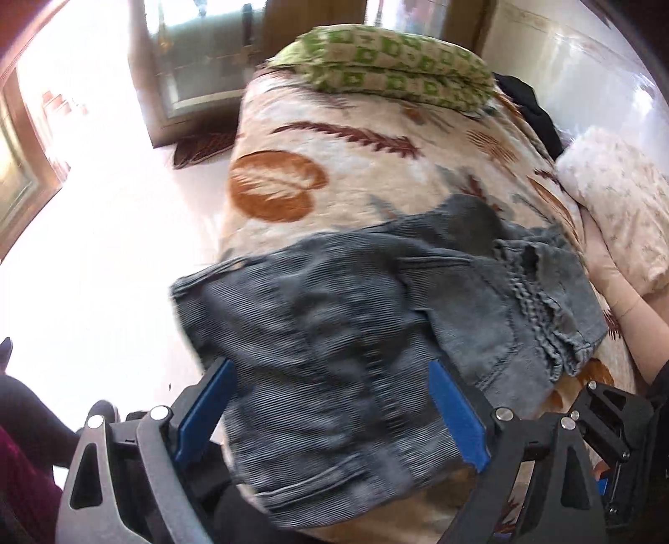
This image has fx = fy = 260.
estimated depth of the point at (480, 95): 42.4cm.
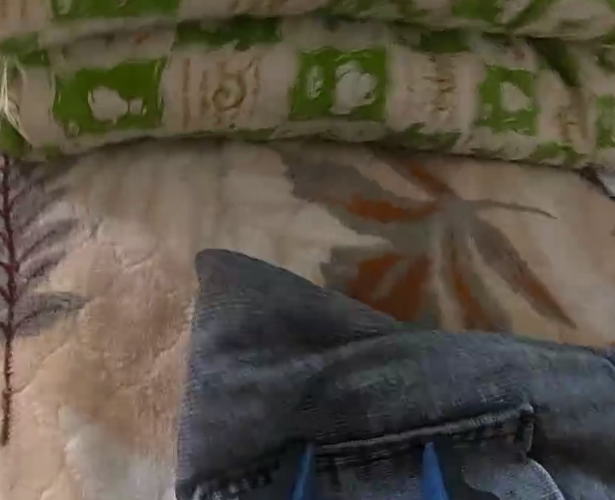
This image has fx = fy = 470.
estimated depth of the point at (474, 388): 10.9cm.
